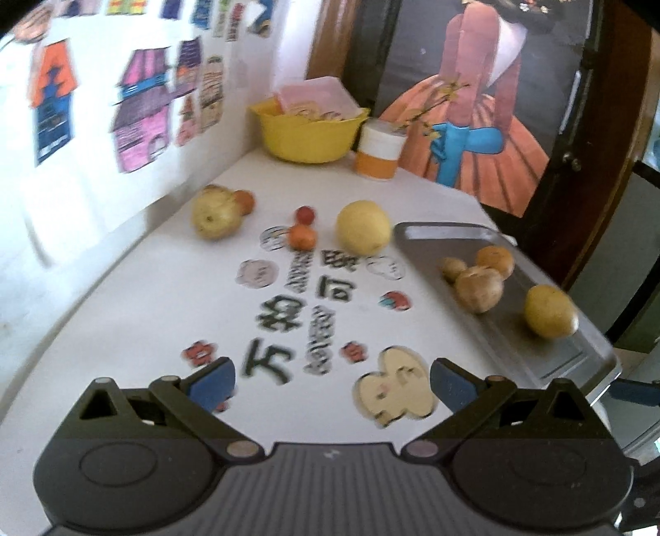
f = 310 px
I'd like to know the width of the pear. [millimetres]
That'd be about 58 mm.
camera to the yellow bowl distance pls
[millimetres]
450 mm from the camera.
